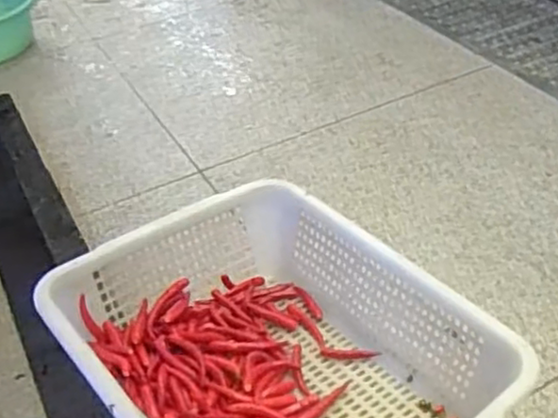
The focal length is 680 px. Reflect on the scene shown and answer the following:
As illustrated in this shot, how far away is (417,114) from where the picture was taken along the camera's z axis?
1.12 meters

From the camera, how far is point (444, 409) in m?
0.67

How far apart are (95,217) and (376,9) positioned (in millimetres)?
767

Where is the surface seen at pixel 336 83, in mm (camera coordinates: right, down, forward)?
(104, -224, 1226)

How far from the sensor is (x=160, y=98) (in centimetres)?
124.4

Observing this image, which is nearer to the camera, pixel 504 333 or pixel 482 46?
pixel 504 333

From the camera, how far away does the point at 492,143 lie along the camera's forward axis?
103.3 centimetres

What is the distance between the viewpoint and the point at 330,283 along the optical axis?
79.9cm

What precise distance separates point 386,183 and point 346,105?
21.9 cm

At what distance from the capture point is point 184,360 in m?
0.72

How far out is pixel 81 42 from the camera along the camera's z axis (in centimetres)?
147.4

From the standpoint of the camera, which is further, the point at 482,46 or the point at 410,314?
the point at 482,46

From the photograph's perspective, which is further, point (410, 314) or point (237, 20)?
point (237, 20)

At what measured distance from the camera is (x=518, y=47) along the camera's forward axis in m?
1.26

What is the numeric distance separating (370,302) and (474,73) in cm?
62.7

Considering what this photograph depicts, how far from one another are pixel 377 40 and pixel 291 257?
0.65 m

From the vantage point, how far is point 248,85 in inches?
49.02

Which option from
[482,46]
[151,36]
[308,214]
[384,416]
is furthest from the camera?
[151,36]

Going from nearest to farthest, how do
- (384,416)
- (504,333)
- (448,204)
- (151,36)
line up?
(504,333) < (384,416) < (448,204) < (151,36)

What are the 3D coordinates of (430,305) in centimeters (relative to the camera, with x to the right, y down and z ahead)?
(15.4, 9.8, 67.6)

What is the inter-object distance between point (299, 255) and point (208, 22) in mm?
818

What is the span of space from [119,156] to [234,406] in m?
0.57

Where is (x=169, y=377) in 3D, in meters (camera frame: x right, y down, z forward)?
(-0.112, 0.175, 0.705)
